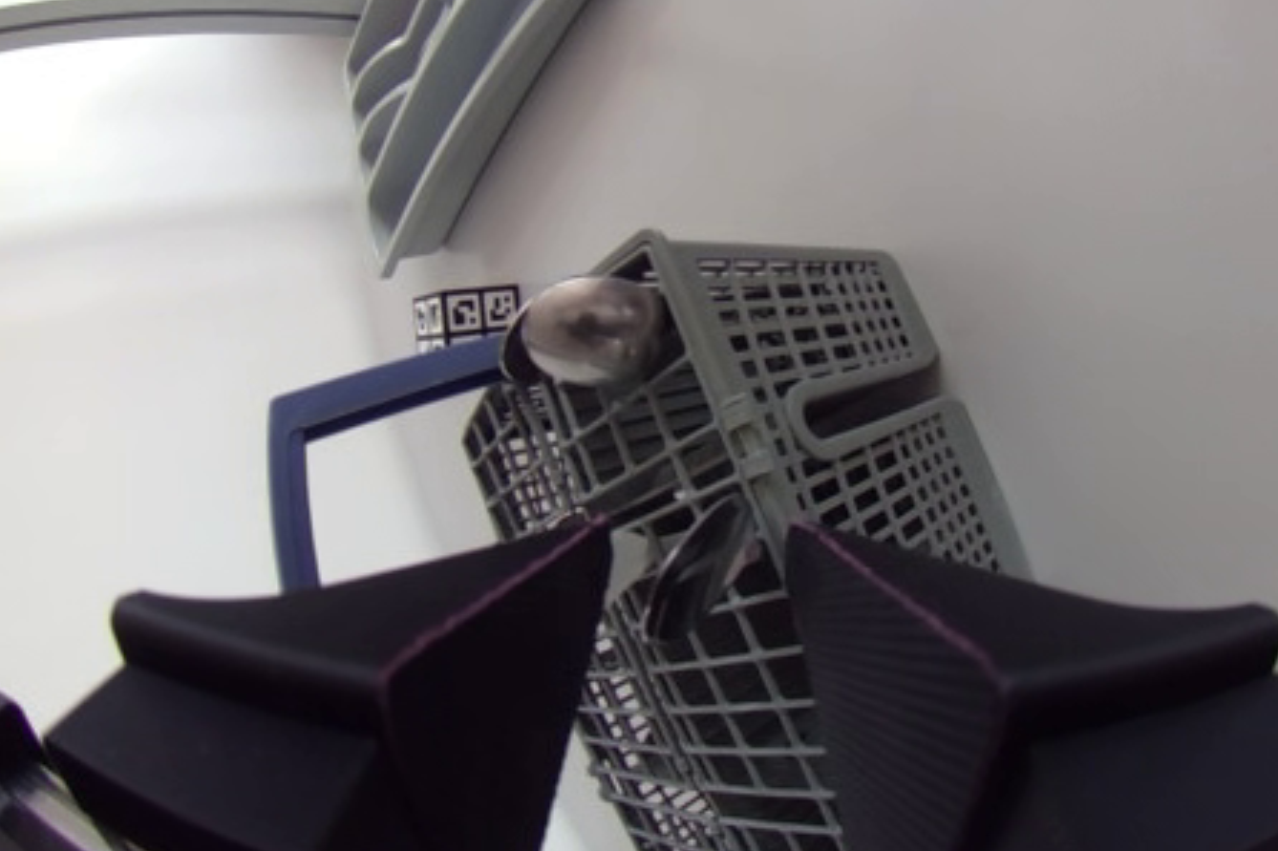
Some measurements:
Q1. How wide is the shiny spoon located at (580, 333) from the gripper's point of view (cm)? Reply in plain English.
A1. I'd estimate 3.6 centimeters.

